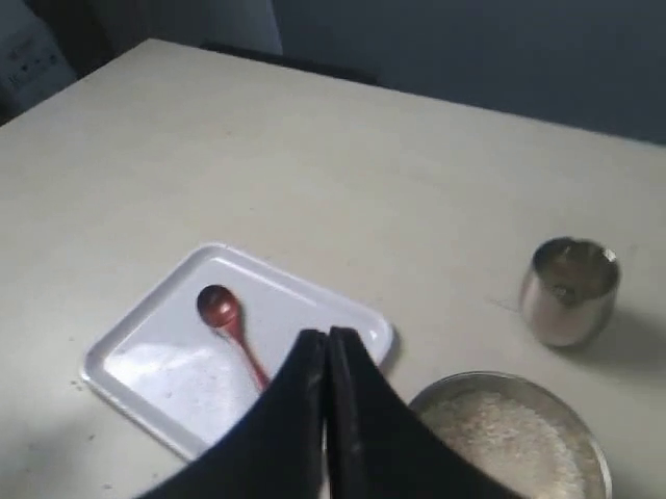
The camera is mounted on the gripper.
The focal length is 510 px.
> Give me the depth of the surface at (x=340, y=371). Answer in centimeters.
9.4cm.
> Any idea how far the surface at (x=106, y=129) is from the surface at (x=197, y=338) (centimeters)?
50.0cm.
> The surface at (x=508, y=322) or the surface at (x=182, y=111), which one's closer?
The surface at (x=508, y=322).
